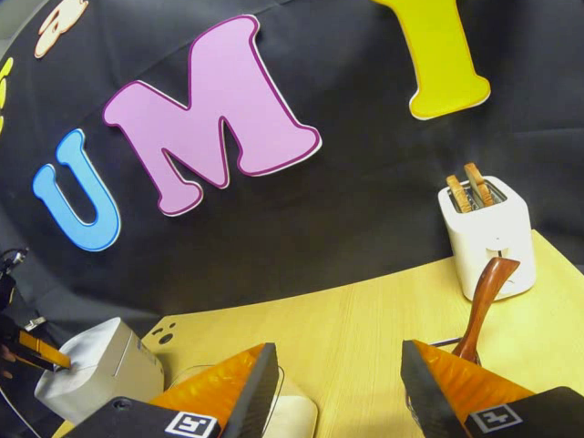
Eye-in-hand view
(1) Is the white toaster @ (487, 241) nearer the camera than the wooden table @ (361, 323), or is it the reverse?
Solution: The white toaster.
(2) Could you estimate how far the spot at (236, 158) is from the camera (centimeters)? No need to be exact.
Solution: 48 centimeters.
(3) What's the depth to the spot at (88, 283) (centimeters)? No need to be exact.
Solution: 74 centimeters.
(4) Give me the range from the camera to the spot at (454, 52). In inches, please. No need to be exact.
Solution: 14 inches.
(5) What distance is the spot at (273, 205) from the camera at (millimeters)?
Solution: 540 millimeters.
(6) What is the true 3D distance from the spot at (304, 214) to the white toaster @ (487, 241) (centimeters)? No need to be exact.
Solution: 33 centimeters.
